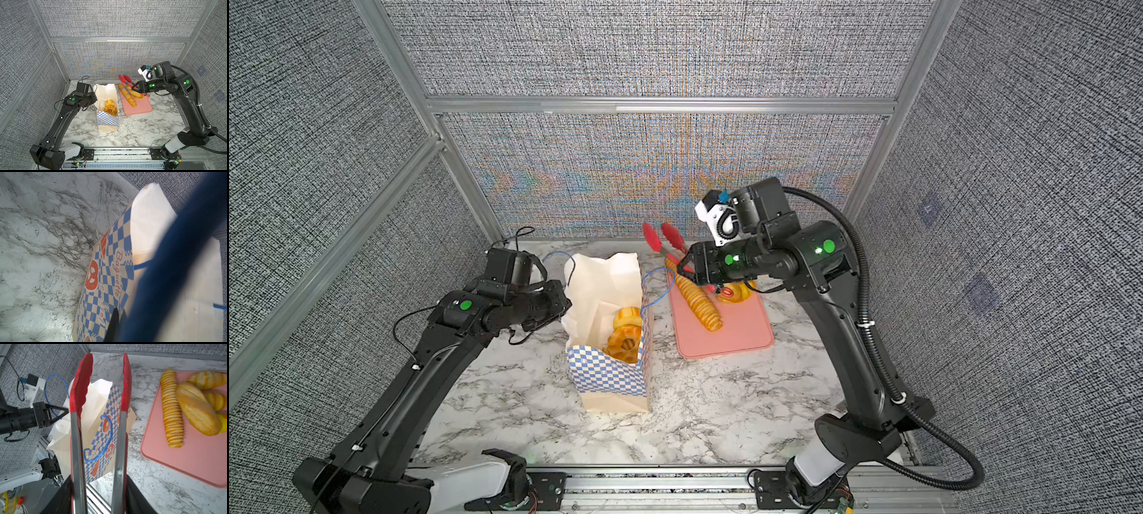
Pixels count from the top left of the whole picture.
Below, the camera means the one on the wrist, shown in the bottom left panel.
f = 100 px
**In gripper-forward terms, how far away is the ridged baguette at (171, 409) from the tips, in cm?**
31.7cm

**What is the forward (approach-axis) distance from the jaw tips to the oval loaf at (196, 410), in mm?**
245mm

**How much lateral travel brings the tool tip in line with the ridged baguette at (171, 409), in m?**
0.293m to the right

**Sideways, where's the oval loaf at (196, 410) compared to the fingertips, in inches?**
12.6in to the right

